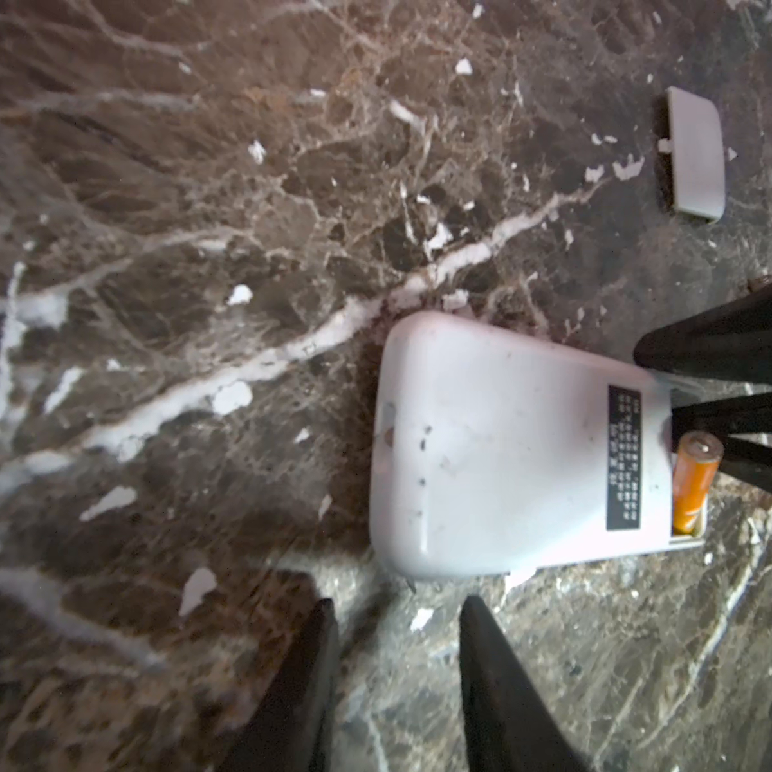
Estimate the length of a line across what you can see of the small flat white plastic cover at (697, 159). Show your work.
Real size ≈ 5.0 cm
Edges: (693, 94), (701, 218)
Apparent size = sqrt((701 - 693)^2 + (218 - 94)^2) = 124 px
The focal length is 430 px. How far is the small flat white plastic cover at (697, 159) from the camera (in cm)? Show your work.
Depth = focal length * real size / apparent size = 430 * 5.0 / 124 = 17.3 cm
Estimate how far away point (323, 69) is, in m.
0.107
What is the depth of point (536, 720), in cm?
6.2
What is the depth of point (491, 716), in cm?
6.6
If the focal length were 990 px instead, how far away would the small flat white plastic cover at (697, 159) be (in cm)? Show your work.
Depth = focal length * real size / apparent size = 990 * 5.0 / 124 = 39.9 cm
